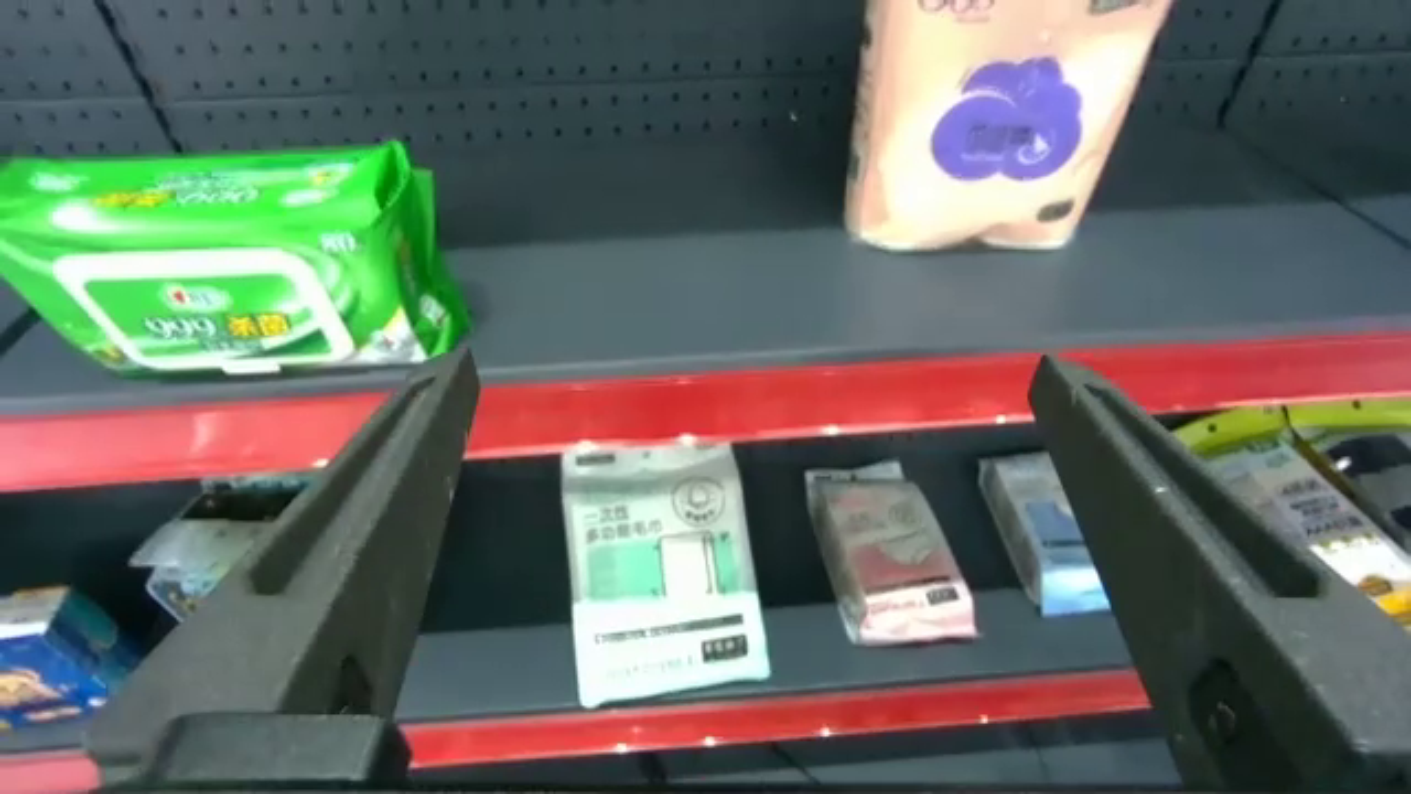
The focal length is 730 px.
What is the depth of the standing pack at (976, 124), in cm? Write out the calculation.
Real size: about 15.0 cm
Edge pixels: (854, 124), (1121, 124)
Size in the image = 1121 - 854 = 267 px
Distance = focal length * real size / size in the image = 730 * 15.0 / 267 = 41.0 cm
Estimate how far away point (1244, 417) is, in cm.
82.4
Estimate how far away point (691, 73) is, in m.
0.590
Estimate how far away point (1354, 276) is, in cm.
43.1
